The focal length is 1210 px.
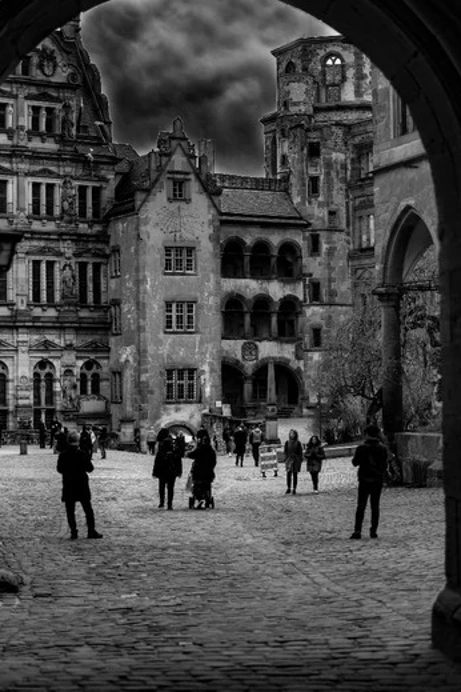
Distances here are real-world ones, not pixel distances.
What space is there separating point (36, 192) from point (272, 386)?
1509 centimetres

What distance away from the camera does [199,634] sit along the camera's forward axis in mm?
9227

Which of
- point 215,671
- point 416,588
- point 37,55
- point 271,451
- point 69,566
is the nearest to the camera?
point 215,671

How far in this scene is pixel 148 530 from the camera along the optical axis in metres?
17.9

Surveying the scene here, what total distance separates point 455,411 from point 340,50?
71.2m

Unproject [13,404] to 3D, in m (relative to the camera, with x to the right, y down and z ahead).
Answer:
(-9.57, 2.59, 53.54)

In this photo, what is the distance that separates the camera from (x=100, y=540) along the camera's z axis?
16459 millimetres

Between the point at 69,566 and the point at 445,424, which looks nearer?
the point at 445,424

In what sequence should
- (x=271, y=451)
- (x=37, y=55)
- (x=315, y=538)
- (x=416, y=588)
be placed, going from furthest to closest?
(x=37, y=55) > (x=271, y=451) > (x=315, y=538) > (x=416, y=588)

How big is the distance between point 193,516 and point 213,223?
37656 millimetres

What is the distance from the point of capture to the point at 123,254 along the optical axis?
56.1 m

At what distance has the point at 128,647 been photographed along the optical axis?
28.5 ft

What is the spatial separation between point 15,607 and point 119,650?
224cm

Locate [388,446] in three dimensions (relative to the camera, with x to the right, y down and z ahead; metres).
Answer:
(3.26, 2.06, 25.14)

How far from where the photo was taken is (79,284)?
5667cm

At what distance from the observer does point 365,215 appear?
69.4 meters

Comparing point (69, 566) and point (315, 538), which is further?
point (315, 538)

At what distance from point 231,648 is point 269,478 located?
908 inches

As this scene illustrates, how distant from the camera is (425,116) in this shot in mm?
8661

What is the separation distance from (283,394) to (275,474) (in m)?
30.4

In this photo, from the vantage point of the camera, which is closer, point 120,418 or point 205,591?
point 205,591

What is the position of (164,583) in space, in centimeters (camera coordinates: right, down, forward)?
(-66, 237, 1212)

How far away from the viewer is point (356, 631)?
9197mm
